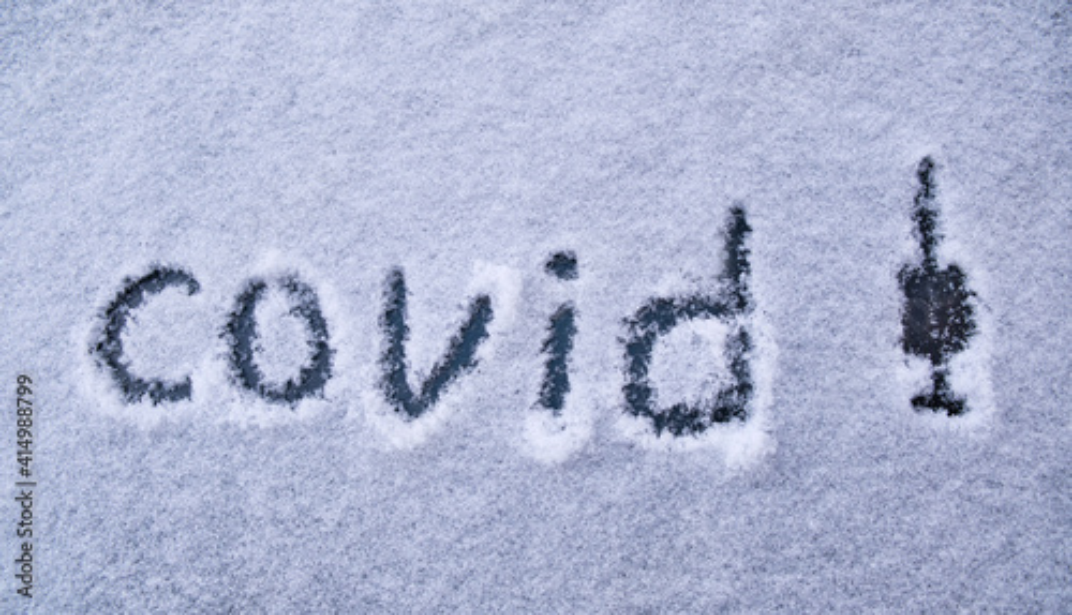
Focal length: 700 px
Query: How far from the camera would you say the letter d in snow near (736, 348) is?
A) 381 millimetres
B) 236 millimetres
Result: A) 381 millimetres
Query: From this vantage point, how far off is the letter v in snow near (442, 365)?
A) 392 millimetres
B) 861 millimetres
Result: A) 392 millimetres
Query: Less than 300 millimetres from the camera: is that where the spot at pixel (492, 238) is?
A) No
B) Yes
Result: A) No
Query: Please tell me the depth of the letter o in snow near (249, 335) as seen from the camera.
A) 1526 millimetres
B) 405 millimetres
C) 786 millimetres
Result: B) 405 millimetres
